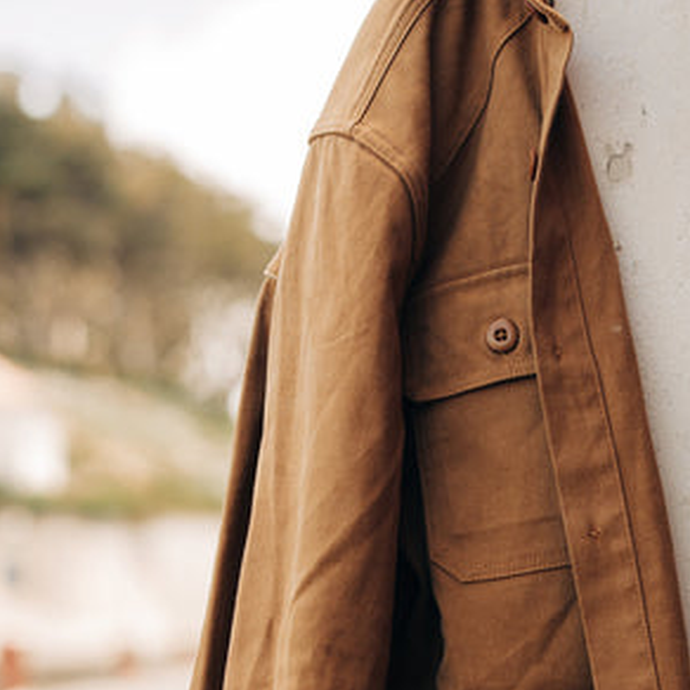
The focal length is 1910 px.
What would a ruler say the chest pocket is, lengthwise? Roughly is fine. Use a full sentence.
Taking its longest dimension, the chest pocket measures about 15 centimeters.
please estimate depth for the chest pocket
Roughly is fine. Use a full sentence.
In this image, the depth of the chest pocket is roughly 99 centimeters.
